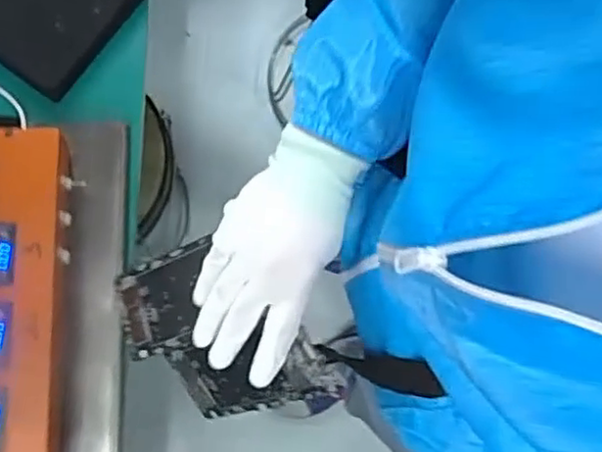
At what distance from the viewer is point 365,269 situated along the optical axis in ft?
1.583

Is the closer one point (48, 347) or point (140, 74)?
point (48, 347)

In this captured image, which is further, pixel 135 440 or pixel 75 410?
pixel 135 440

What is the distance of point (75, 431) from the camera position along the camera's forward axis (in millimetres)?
521

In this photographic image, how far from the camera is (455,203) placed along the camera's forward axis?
294 millimetres

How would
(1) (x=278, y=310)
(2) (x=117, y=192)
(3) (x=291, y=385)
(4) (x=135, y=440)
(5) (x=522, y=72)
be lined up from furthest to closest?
(4) (x=135, y=440)
(2) (x=117, y=192)
(3) (x=291, y=385)
(1) (x=278, y=310)
(5) (x=522, y=72)

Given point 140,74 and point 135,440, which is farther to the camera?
point 135,440

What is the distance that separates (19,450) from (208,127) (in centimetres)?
94.1

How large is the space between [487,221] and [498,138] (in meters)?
0.037

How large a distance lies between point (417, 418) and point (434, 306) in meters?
0.196

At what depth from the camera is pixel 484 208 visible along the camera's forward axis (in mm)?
275

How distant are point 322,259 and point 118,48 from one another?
0.960 feet

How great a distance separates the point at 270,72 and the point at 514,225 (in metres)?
1.164

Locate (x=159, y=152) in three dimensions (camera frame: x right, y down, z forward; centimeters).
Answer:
(-19.2, -9.9, 85.1)

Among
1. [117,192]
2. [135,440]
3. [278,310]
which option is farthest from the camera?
[135,440]

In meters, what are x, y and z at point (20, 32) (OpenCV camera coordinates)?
(-0.263, -0.181, 0.559)

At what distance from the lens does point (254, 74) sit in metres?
1.366

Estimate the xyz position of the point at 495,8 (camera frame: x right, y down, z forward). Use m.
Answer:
(0.082, -0.094, 0.290)

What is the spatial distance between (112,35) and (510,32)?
40.7 centimetres

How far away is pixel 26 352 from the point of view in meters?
0.467

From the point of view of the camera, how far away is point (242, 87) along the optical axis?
134.3 centimetres

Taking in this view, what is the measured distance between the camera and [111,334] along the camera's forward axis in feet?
1.765

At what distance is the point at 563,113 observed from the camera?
260 mm
